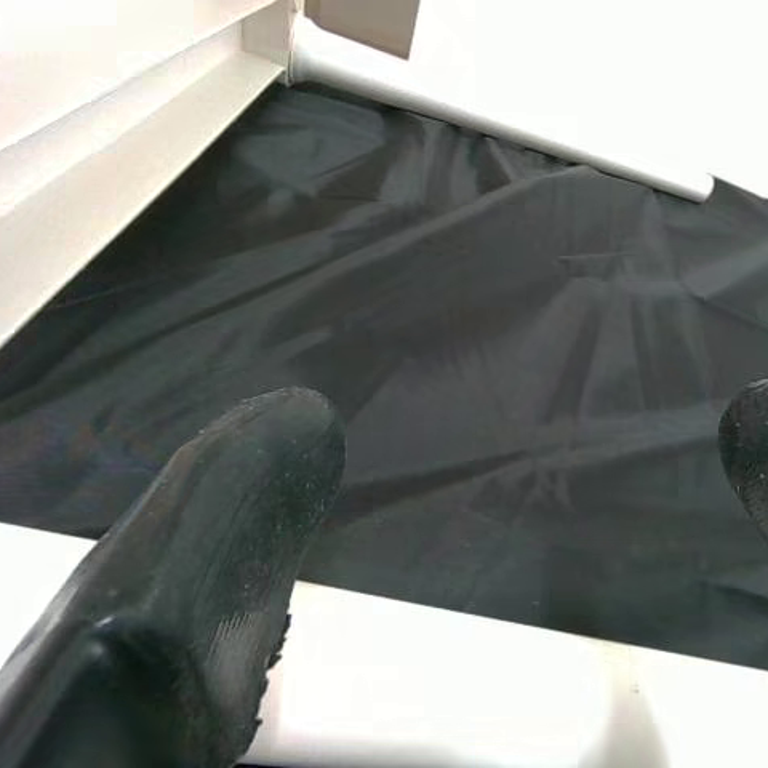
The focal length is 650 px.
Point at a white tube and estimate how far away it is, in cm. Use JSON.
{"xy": [327, 60], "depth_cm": 49.9}
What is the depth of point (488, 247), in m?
0.39
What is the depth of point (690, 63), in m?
0.61
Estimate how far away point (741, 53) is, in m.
0.61
